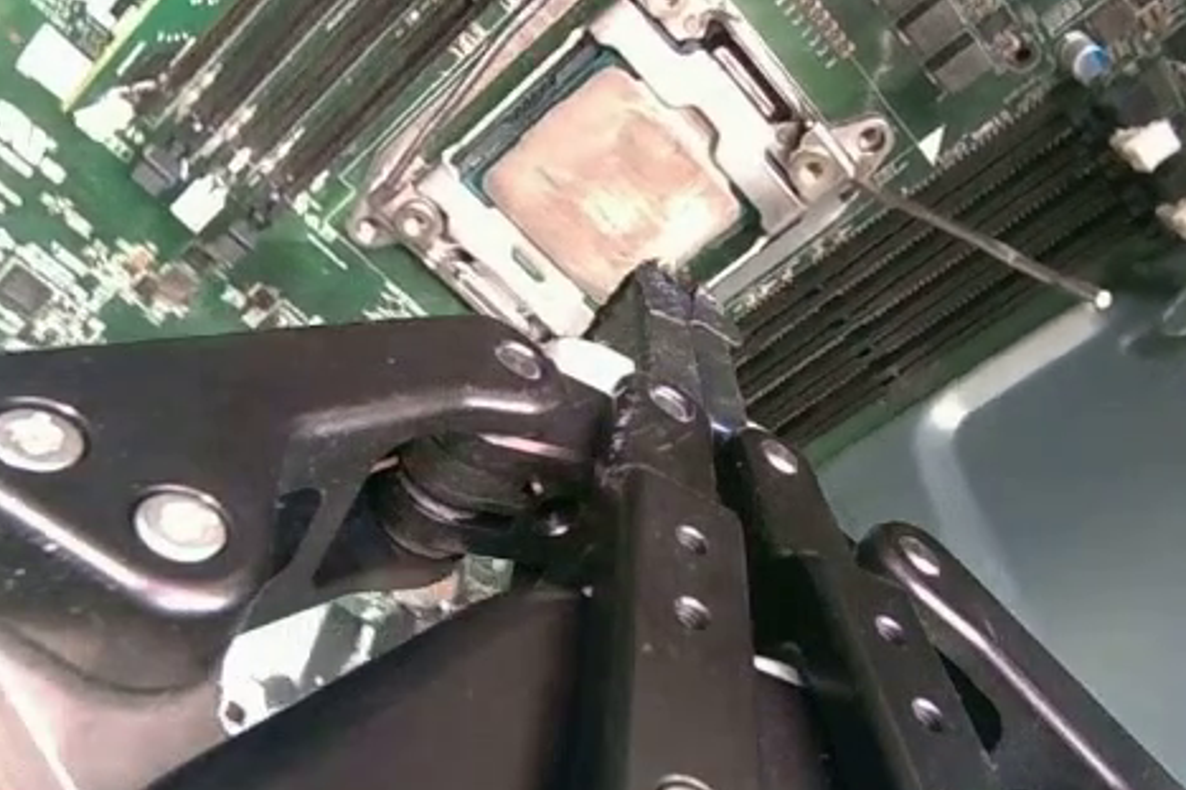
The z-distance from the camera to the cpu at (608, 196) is 20.9 cm.
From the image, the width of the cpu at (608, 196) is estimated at 4.3 cm.
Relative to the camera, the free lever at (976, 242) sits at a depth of 21.7 cm.
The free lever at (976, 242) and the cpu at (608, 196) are 8.0 cm apart.
